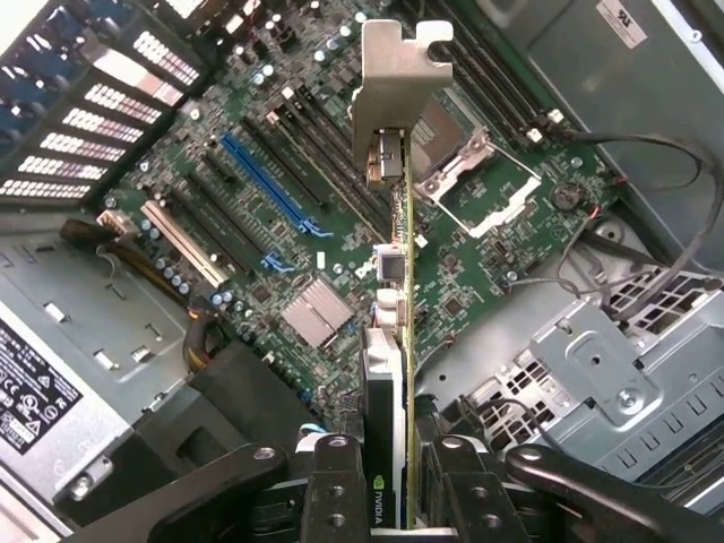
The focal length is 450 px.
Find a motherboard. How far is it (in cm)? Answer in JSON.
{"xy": [252, 208], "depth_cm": 35.7}
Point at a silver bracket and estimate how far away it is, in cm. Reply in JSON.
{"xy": [586, 353], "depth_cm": 28.7}
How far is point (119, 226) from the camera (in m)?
0.339
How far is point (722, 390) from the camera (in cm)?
29.0
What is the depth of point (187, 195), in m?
0.357
